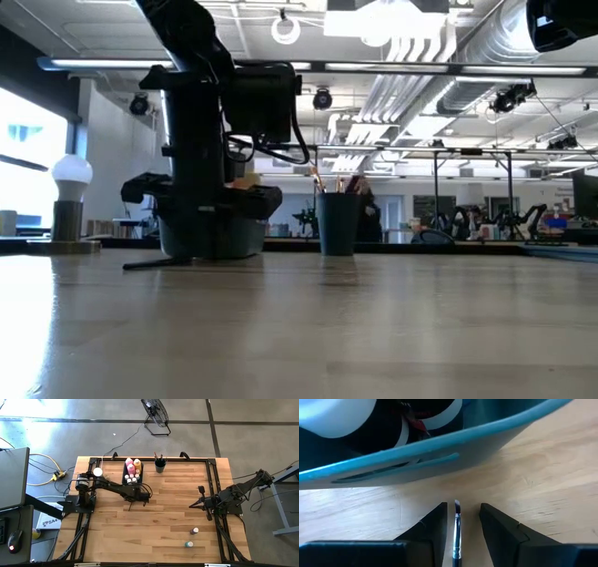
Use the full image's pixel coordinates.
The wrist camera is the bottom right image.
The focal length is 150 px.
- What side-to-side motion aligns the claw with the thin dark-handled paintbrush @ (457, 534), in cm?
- Left: 0.5 centimetres.
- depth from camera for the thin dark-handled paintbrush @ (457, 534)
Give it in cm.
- 10.5 centimetres.
